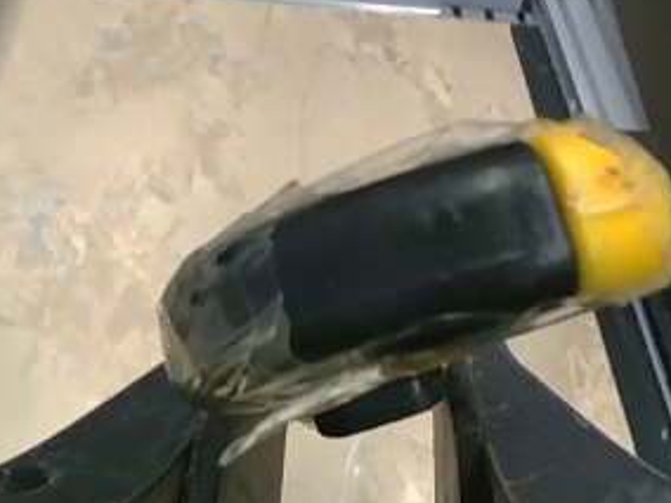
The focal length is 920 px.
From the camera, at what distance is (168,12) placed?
70.0 cm

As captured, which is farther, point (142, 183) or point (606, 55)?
point (606, 55)

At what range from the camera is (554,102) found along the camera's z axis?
2.322ft

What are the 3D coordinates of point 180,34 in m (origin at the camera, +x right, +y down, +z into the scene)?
(-0.115, -0.163, 0.686)

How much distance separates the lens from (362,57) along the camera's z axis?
703mm

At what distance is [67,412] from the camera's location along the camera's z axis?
1.627 ft

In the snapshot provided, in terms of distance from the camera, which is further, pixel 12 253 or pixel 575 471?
pixel 12 253

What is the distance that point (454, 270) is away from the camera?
70 millimetres

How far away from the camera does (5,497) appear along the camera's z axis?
2.80 inches

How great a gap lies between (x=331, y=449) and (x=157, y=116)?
0.26 metres

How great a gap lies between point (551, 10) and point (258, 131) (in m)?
0.30

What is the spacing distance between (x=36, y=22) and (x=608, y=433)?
48.2 cm

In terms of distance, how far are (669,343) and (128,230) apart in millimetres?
342

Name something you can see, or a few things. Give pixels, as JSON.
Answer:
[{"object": "yellow utility knife", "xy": [421, 256]}]

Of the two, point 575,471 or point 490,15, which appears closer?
point 575,471

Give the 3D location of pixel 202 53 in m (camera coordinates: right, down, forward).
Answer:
(-0.098, -0.146, 0.676)

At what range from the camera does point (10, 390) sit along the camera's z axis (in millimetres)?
499

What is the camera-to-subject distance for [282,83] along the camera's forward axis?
0.67 metres
